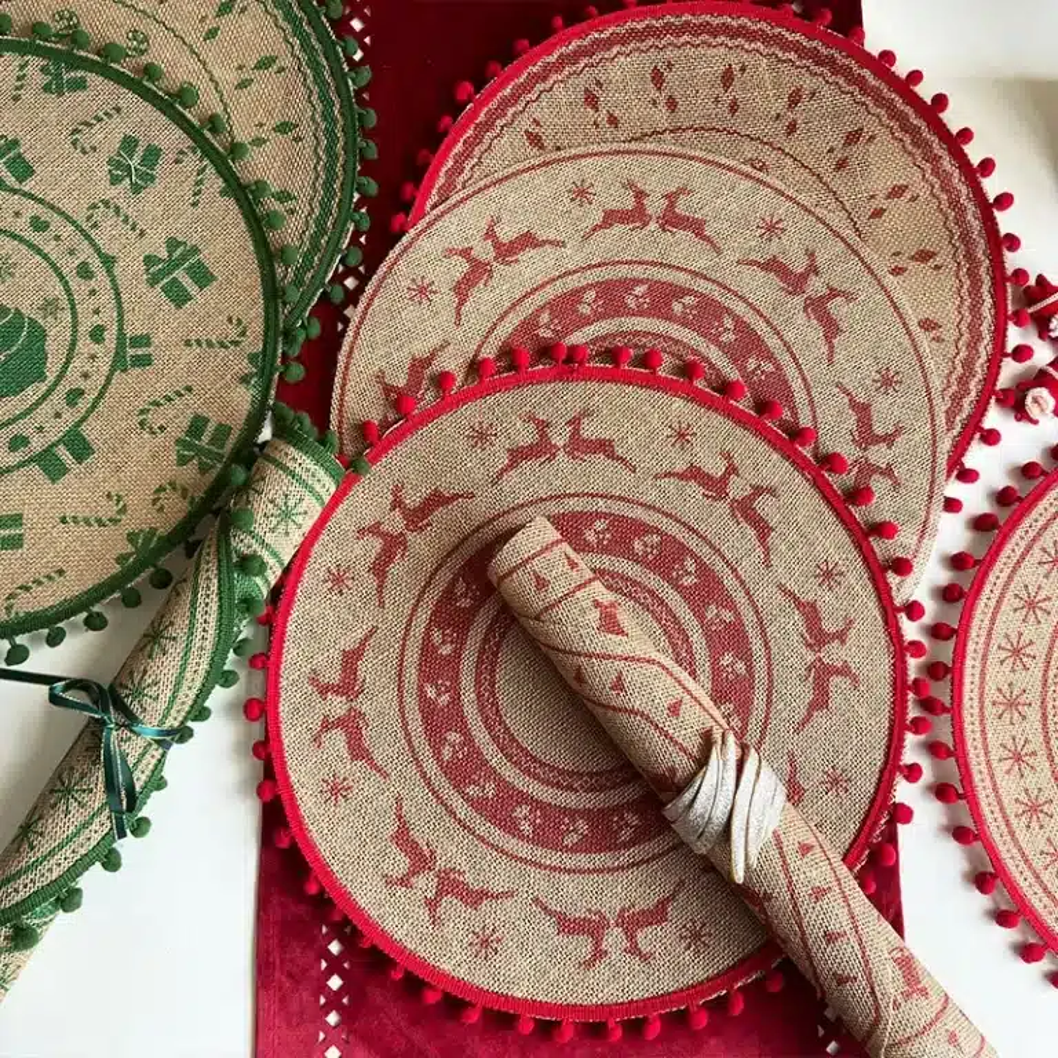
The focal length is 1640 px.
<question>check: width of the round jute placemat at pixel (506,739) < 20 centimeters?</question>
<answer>no</answer>
